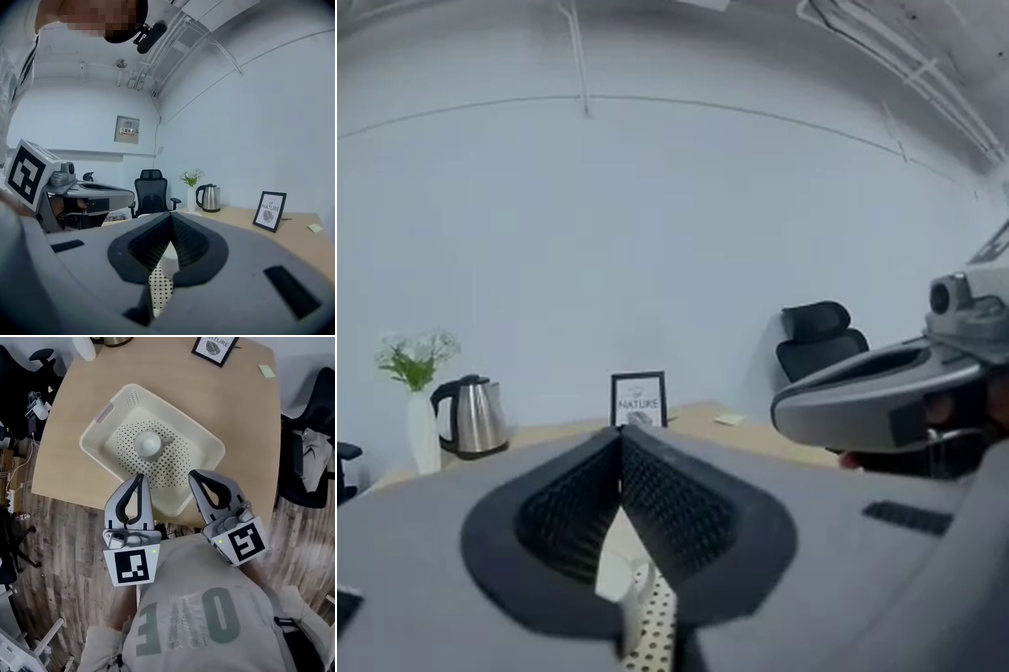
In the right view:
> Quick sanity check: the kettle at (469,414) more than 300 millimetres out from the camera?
Yep
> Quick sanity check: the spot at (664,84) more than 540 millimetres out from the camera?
Yep
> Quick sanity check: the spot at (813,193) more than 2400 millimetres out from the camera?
Nope
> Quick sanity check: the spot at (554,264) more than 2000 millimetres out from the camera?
Nope
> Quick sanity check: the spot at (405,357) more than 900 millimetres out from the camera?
Nope
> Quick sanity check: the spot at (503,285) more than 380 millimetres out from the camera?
Yep
